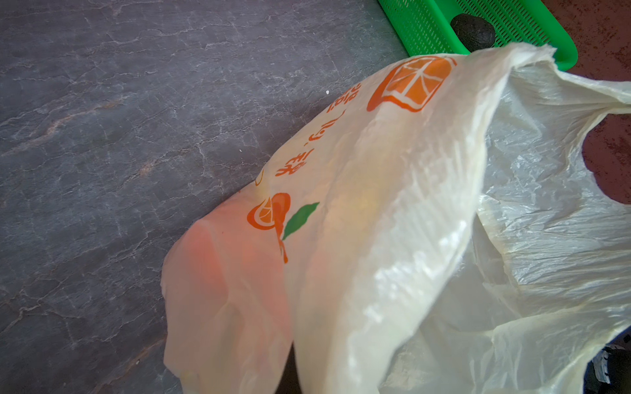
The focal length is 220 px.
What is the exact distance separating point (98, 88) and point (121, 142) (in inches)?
3.27

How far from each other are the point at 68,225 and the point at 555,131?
44.3cm

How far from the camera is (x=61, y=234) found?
222 mm

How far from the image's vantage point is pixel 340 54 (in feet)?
1.31

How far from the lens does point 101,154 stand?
0.26 metres

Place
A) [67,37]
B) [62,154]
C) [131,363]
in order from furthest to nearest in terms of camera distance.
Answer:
[67,37], [62,154], [131,363]

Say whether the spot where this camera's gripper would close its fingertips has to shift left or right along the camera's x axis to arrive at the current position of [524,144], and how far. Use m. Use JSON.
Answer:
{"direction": "right", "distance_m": 0.181}

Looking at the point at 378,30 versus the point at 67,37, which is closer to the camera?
the point at 67,37

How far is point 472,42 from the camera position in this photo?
1.417ft

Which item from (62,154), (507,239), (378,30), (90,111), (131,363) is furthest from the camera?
(378,30)

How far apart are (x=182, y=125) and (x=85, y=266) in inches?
6.86

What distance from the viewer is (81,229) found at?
0.744 feet

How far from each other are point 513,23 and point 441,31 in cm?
24.9

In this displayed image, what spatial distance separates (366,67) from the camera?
402 mm

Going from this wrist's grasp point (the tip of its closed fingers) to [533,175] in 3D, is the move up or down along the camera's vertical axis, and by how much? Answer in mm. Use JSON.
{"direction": "up", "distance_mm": 68}

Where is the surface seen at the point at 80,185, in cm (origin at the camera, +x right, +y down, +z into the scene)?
(-25.3, -1.1, 24.1)

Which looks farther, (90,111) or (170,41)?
(170,41)

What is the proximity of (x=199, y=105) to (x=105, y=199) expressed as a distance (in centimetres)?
15.3

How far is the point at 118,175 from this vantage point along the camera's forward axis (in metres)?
0.25

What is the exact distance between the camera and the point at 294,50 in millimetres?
380

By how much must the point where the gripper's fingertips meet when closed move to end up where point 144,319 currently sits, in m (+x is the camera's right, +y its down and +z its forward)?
(-0.160, 0.060, 0.117)

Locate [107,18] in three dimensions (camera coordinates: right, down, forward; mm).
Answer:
(-303, -243, 326)

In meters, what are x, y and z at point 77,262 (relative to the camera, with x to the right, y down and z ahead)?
(-0.231, 0.062, 0.216)

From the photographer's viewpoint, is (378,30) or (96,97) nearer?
(96,97)

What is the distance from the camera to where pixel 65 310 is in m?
0.20

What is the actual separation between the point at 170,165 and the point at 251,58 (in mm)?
205

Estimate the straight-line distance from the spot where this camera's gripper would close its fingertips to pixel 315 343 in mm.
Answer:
30
